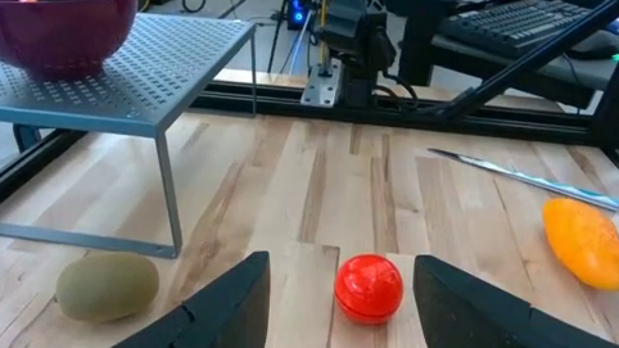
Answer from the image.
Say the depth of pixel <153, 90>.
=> The depth is 35.7 centimeters.
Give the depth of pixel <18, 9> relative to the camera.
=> It's 29.5 centimeters away.
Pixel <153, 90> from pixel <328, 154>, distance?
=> I'd say 25.3 centimeters.
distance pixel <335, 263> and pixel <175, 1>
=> Around 473.3 centimeters.
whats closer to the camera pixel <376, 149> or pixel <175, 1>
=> Looks like pixel <376, 149>.
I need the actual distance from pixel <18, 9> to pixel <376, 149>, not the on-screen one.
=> It's about 41.3 centimeters.
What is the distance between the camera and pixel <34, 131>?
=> Depth: 52.4 centimeters.
